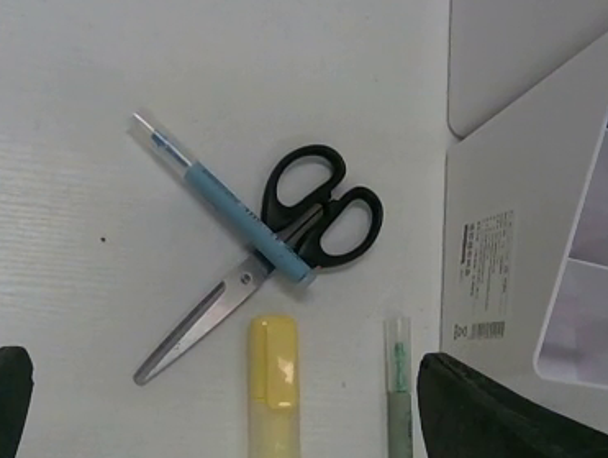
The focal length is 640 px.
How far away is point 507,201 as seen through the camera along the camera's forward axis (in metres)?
0.32

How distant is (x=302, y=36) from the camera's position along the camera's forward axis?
0.37m

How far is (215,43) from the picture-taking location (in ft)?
1.15

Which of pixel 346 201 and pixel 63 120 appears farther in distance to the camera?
pixel 346 201

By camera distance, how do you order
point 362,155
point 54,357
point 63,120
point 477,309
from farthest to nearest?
point 362,155 > point 477,309 > point 63,120 > point 54,357

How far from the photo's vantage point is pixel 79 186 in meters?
0.30

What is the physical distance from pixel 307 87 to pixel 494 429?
0.28 m

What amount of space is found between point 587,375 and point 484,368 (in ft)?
0.32

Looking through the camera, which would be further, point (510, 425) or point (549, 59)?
point (549, 59)

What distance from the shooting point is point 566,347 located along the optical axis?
0.38 meters

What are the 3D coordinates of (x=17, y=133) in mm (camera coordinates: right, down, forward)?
(-134, -45, 292)

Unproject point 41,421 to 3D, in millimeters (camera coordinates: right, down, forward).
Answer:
(-112, 82, 258)

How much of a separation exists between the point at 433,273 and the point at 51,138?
21.1 cm

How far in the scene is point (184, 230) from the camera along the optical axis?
310 millimetres

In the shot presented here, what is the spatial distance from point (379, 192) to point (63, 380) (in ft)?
0.63

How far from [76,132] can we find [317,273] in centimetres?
13.8

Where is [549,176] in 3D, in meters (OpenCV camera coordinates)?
(0.108, -0.023, 0.298)

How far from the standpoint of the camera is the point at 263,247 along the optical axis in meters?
0.31

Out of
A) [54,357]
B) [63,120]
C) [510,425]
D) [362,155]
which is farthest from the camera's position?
[362,155]

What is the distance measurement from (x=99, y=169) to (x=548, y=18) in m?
0.23

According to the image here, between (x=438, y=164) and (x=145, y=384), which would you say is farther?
(x=438, y=164)

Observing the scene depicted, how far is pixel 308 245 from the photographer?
326 mm

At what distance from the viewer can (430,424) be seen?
13.9 cm
